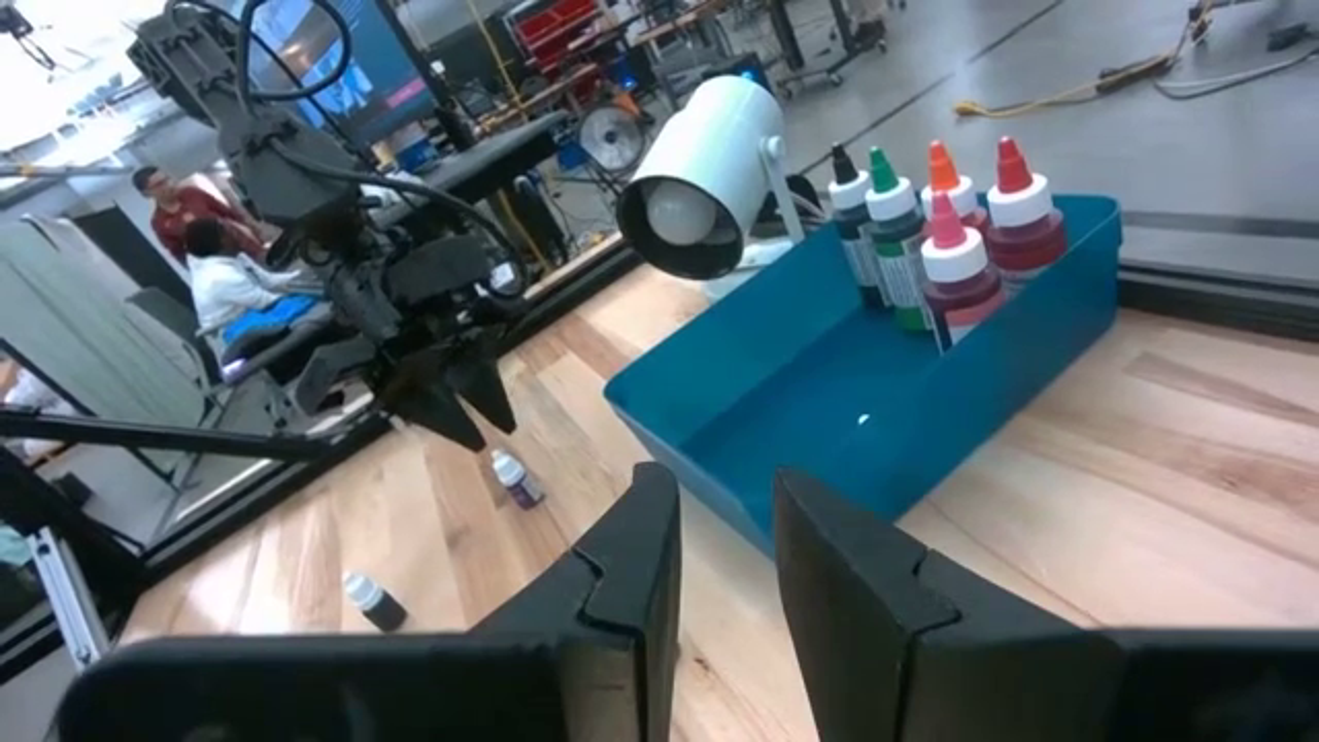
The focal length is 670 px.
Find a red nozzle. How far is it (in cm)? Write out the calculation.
Position in the image: (944, 225)
Edge pixels: (933, 198), (953, 246)
Size in the image = √((953 - 933)² + (246 - 198)²) = 52 px
True size ≈ 2.4 cm
Depth = focal length · true size / size in the image = 670 · 2.4 / 52 = 30.9 cm
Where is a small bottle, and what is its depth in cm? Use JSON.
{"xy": [1023, 235], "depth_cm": 32.9}
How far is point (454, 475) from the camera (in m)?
0.58
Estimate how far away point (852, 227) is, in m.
0.45
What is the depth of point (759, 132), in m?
0.55
